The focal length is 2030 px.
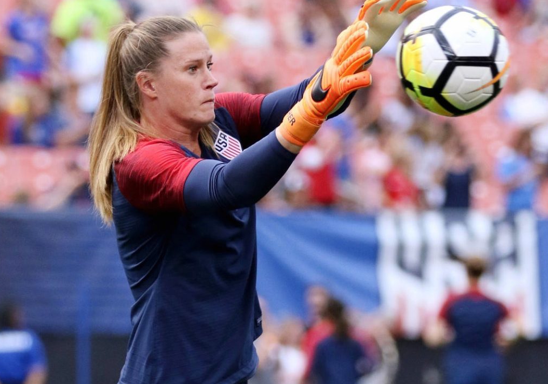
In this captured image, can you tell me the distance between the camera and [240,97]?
7.13m

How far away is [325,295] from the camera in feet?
57.5

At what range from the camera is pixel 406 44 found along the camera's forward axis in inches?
309

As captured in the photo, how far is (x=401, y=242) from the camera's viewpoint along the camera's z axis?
1907 cm

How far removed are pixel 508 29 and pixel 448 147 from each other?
6.90 metres

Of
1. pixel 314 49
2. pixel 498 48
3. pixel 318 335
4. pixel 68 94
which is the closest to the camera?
pixel 498 48

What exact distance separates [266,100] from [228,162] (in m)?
0.73

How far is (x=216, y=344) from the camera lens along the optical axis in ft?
20.8

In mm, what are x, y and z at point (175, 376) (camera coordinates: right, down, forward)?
(-307, 575, 6304)

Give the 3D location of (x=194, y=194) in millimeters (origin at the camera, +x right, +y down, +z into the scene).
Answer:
(-228, 6, 5784)

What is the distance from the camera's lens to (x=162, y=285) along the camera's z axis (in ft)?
20.8

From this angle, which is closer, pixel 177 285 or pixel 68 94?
pixel 177 285

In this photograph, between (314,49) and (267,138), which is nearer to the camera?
(267,138)

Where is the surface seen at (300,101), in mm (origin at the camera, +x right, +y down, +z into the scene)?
(76, -260, 5840)

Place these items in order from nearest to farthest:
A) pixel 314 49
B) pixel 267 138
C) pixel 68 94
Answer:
pixel 267 138, pixel 68 94, pixel 314 49

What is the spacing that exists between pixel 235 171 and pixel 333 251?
13367mm

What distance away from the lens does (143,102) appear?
6537 mm

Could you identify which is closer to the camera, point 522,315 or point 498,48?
point 498,48

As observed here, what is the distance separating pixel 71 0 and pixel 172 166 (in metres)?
16.3

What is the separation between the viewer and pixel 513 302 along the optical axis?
1929cm

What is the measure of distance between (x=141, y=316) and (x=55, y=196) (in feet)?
42.9

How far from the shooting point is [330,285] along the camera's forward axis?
61.8 feet

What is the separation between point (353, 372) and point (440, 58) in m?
8.87
